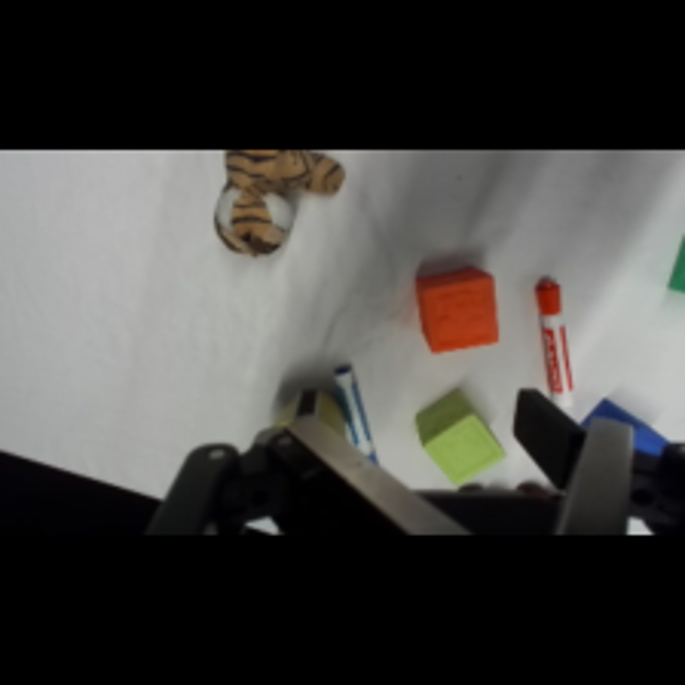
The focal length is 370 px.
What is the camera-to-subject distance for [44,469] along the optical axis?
445 millimetres

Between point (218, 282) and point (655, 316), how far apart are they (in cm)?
41.0

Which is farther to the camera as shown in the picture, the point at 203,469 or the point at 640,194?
the point at 640,194

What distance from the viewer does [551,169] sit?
30.8 cm

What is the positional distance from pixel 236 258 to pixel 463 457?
280mm

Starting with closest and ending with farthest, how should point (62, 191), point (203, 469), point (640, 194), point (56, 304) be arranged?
point (203, 469), point (640, 194), point (62, 191), point (56, 304)

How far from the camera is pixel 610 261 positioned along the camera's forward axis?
0.33 meters

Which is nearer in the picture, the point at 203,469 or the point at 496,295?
the point at 203,469

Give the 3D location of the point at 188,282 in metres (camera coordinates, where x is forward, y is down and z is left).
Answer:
(0.357, -0.062, 0.150)

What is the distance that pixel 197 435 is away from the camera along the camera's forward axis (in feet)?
1.35

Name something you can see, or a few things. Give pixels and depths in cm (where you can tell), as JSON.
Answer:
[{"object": "blue cube", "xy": [619, 417]}, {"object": "blue pen", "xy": [353, 405], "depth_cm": 37.4}, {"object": "red marker", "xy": [551, 337], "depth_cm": 34.0}, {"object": "red cube", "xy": [457, 307], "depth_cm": 30.1}, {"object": "striped tiger toy", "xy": [267, 197], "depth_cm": 28.2}, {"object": "yellow-green cube", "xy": [460, 435], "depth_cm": 33.3}]

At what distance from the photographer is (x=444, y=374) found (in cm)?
37.2

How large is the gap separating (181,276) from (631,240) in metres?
0.41

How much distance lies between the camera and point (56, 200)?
0.34m

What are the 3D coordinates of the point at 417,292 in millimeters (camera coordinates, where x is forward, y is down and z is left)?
(327, -49, -65)

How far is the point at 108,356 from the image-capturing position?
0.39 meters

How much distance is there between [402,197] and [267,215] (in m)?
0.12

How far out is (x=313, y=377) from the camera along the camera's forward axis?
0.38 meters
